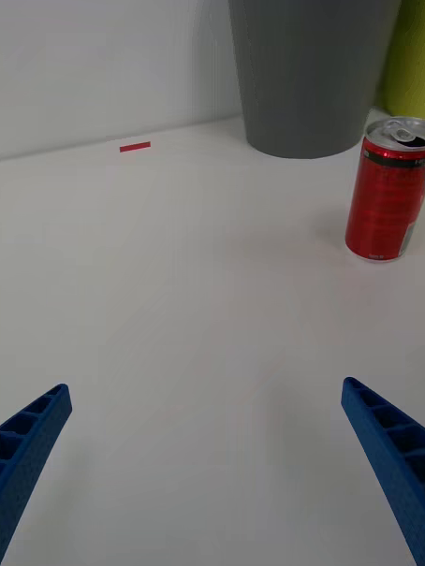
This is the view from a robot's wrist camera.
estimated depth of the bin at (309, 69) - 38.1 centimetres
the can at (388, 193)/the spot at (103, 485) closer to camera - the spot at (103, 485)
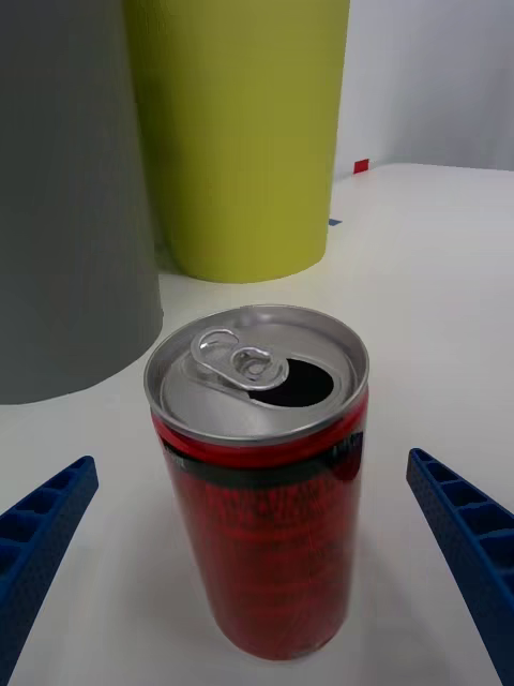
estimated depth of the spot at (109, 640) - 14.2 centimetres
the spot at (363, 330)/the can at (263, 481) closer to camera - the can at (263, 481)
